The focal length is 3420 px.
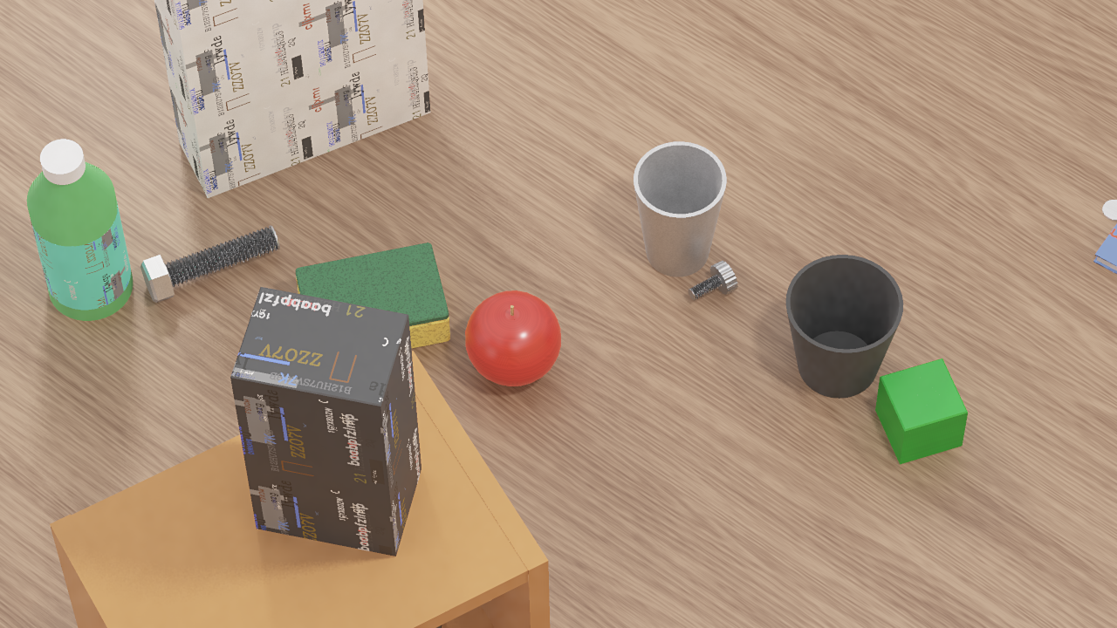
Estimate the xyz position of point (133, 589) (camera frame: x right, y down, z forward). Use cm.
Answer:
(-25.1, 16.3, 201.9)

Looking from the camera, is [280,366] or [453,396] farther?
[453,396]

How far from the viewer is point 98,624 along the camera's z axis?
6.694 ft

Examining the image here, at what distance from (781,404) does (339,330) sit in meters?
0.62

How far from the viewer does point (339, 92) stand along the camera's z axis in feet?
8.30

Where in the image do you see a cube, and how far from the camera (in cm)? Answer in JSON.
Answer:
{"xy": [921, 411], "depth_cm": 239.9}

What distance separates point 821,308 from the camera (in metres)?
2.47

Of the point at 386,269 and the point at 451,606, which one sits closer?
the point at 451,606

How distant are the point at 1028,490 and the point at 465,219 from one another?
46.6 centimetres

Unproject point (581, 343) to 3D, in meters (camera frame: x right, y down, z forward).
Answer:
(0.017, 0.021, 2.489)

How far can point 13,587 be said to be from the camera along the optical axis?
2.38 meters

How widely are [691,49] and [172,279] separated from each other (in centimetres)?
44.5

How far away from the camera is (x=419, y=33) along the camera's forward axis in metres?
2.52

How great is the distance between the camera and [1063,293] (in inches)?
98.77

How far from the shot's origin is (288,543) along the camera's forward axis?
2.03 m

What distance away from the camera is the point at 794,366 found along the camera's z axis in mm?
2476

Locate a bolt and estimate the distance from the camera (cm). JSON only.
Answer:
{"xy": [717, 281], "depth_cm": 249.9}

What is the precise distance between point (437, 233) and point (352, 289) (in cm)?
10.1

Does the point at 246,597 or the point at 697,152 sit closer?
the point at 246,597
